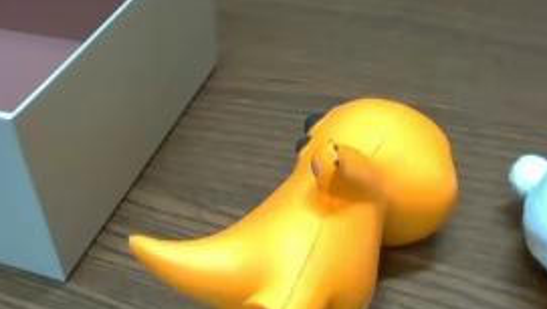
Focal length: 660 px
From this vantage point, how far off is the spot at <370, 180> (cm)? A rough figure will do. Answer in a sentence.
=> Measured from the camera, the spot at <370, 180> is 25 cm away.
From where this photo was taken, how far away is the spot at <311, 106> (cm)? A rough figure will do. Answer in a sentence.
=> Looking through the camera, the spot at <311, 106> is about 40 cm away.
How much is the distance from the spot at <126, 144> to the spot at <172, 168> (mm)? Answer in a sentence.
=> distance from the spot at <126, 144> to the spot at <172, 168> is roughly 40 mm
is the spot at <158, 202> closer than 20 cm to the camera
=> No
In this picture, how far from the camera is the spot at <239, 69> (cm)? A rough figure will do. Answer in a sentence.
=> Relative to the camera, the spot at <239, 69> sits at a depth of 43 cm.
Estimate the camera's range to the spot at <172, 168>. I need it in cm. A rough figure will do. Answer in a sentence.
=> In this image, the depth of the spot at <172, 168> is roughly 35 cm.
